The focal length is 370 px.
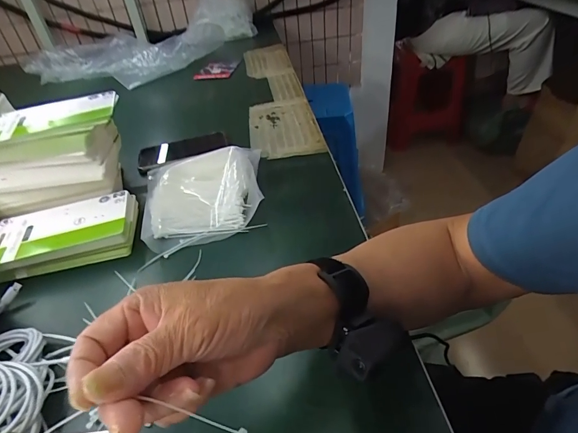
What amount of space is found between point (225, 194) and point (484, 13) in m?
1.239

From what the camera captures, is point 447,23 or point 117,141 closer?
point 117,141

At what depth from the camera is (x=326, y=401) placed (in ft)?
1.064

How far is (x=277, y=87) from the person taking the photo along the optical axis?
2.796ft

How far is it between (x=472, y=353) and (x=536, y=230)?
680mm

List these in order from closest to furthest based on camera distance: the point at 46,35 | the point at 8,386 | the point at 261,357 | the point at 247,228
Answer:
the point at 261,357 → the point at 8,386 → the point at 247,228 → the point at 46,35

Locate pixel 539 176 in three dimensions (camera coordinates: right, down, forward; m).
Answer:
(0.206, -0.033, 0.313)

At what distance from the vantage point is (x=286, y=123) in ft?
2.357

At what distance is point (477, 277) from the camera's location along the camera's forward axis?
0.349 metres

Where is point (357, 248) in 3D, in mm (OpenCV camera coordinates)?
(64, 30, 350)

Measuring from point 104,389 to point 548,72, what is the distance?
179.1cm

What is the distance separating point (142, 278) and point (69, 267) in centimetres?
10.2

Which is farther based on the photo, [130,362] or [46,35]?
[46,35]

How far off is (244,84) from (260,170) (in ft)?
1.233

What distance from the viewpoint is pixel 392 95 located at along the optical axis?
1.347m

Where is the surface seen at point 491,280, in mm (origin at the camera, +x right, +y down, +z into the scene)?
(186, 59, 346)

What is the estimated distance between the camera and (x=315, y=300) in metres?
0.276

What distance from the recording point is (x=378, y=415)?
1.024 feet

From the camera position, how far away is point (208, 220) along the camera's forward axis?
50.3 centimetres

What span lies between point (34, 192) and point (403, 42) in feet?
4.335

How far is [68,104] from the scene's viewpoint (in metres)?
0.568

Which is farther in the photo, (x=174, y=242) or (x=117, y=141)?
(x=117, y=141)

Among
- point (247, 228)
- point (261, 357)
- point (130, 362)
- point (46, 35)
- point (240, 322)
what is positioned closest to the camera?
point (130, 362)
